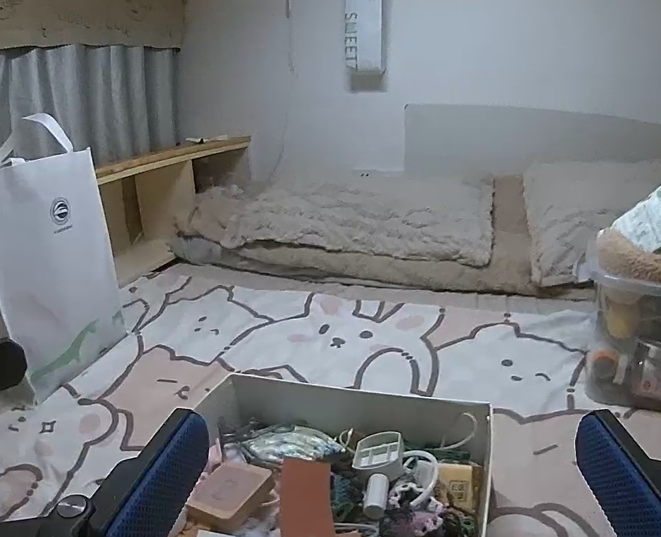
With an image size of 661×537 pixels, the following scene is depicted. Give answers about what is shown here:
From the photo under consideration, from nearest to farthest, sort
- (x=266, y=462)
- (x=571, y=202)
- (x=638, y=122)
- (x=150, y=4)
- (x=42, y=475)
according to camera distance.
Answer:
1. (x=266, y=462)
2. (x=42, y=475)
3. (x=571, y=202)
4. (x=638, y=122)
5. (x=150, y=4)

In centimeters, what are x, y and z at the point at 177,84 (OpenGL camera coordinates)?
(-62.2, 71.9, -153.7)

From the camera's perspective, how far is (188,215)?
120.0 cm

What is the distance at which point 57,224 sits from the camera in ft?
1.967

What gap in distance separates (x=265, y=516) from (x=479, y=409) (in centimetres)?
23.4

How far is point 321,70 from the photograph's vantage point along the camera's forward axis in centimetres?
133.8

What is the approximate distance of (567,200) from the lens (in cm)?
95.2

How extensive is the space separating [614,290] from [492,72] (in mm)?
902

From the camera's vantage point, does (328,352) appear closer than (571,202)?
Yes

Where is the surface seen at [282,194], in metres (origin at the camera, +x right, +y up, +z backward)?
(-0.129, 0.194, -1.136)

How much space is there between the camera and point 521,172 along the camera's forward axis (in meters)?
1.203

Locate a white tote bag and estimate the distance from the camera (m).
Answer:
(39, 255), 0.579 m

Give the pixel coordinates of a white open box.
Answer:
(483, 459)

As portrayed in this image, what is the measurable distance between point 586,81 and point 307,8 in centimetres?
92.1

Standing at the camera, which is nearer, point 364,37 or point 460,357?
point 460,357

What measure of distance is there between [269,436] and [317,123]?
3.874 feet

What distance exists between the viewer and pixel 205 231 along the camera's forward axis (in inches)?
45.64

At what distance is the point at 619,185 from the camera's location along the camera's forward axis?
0.916m

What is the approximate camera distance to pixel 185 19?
1.434 meters
